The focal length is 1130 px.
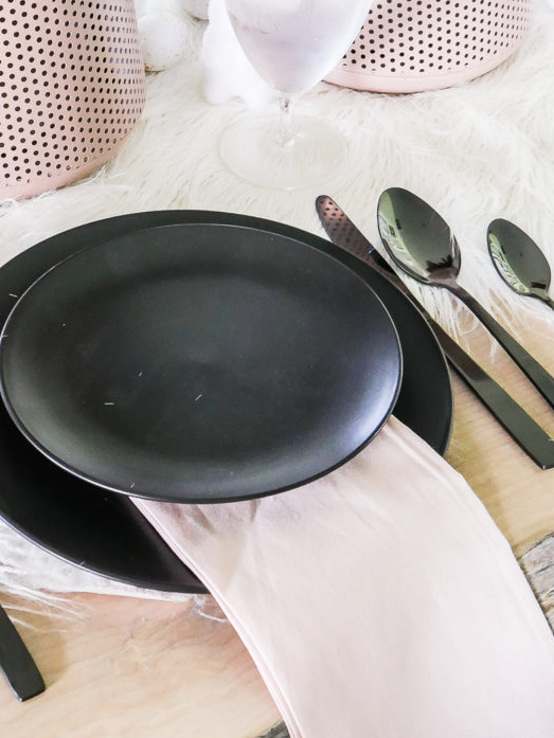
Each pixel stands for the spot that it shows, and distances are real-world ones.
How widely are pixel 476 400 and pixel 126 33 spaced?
10.7 inches

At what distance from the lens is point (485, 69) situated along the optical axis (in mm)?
715

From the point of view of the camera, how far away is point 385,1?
66 centimetres

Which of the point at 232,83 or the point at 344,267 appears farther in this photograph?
the point at 232,83

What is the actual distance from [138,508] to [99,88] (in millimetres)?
251

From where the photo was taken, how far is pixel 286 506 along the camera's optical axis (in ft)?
1.52

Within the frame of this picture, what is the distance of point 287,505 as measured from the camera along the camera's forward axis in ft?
1.52

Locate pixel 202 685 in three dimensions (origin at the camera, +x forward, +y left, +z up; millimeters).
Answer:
(441, 29, -119)

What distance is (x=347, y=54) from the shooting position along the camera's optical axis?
0.69m

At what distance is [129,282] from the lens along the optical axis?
0.51 metres

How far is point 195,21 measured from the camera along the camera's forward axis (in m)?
0.75

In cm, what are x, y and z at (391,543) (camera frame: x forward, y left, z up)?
(46, -4, -7)

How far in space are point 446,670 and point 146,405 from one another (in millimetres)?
156

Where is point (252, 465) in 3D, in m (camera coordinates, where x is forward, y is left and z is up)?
(0.45, 0.01, -0.04)

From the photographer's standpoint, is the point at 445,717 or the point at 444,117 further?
the point at 444,117

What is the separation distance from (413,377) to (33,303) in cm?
17

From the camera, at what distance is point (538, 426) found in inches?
21.0

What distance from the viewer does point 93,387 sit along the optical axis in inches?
18.6

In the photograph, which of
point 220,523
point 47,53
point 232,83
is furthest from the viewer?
point 232,83

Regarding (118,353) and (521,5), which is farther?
(521,5)

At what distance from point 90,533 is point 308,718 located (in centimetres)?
11

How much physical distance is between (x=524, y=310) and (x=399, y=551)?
7.4 inches

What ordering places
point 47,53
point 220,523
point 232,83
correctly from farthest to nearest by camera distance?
point 232,83
point 47,53
point 220,523
